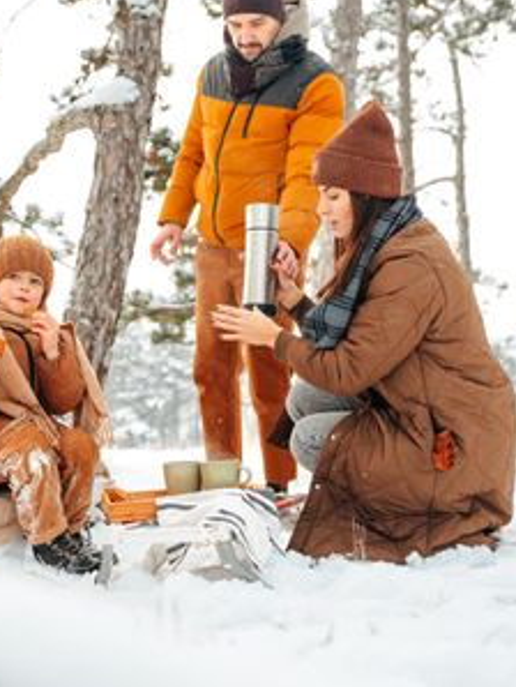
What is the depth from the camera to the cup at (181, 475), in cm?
349.6
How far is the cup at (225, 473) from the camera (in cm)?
350.2
